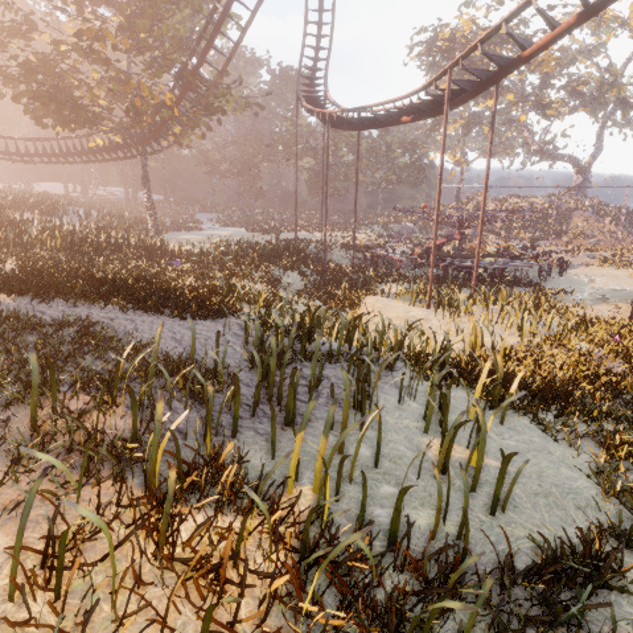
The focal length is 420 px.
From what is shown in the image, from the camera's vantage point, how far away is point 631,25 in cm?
5048

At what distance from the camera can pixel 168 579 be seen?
127 inches

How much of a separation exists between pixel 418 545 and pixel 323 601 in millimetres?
1172

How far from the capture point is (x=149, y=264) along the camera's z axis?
20.7 meters

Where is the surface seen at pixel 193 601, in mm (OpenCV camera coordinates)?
(-893, 2041, 3085)

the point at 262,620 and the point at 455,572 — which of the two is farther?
the point at 455,572

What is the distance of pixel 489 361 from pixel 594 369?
582 centimetres

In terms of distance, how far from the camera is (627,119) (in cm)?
6330

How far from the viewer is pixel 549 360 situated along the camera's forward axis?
456 inches

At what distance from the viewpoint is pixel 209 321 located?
1081cm

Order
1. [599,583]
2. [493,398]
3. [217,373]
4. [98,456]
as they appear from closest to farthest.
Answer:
[599,583] → [98,456] → [217,373] → [493,398]

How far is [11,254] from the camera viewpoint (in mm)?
15674

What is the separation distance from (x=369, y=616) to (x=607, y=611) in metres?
2.15

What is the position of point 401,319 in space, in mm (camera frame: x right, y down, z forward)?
(3073, 54, 15800)

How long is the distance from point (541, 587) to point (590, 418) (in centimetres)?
483

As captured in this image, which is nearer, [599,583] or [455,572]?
[455,572]

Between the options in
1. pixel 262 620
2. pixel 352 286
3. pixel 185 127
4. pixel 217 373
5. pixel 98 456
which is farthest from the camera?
pixel 185 127

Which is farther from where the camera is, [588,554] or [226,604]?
[588,554]

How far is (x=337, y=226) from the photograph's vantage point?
50141mm

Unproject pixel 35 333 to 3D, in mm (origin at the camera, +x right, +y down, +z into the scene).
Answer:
(-5453, 316, 7930)

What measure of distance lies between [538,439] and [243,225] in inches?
1832

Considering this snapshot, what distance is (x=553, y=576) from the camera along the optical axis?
143 inches

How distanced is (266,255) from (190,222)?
115 ft
